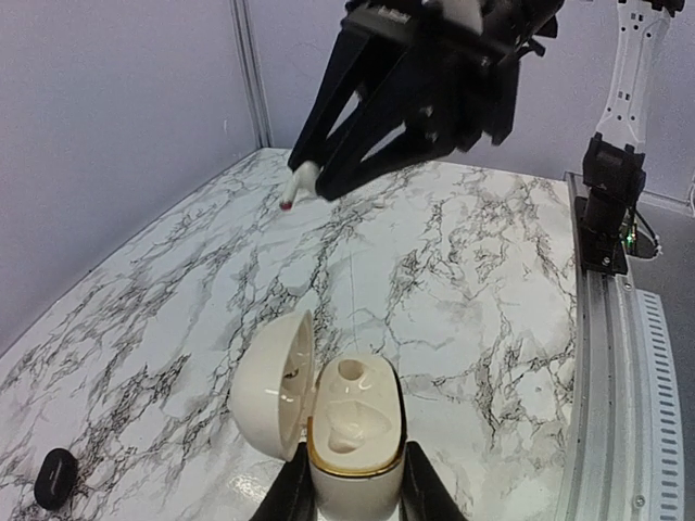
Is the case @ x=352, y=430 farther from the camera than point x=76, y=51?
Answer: no
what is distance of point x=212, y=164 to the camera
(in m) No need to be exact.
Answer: 0.78
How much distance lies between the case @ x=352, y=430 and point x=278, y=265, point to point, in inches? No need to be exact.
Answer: 16
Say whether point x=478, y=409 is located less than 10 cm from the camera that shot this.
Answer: no
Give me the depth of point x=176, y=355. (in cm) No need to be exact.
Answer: 37
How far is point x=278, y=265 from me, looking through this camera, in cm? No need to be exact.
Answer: 48
